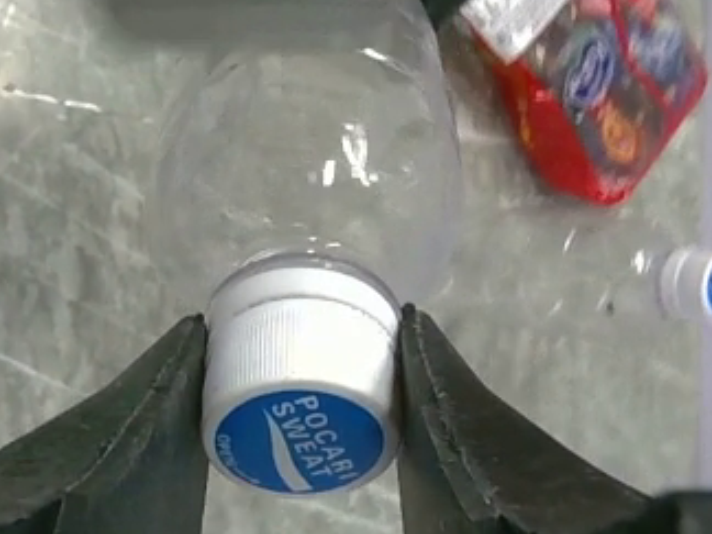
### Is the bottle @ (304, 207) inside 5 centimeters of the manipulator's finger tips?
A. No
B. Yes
B.

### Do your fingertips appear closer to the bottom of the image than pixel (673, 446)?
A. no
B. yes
A.

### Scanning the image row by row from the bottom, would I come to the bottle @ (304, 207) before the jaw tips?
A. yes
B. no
B.

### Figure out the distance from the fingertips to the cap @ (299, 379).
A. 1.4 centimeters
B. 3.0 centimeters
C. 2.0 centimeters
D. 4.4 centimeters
B.

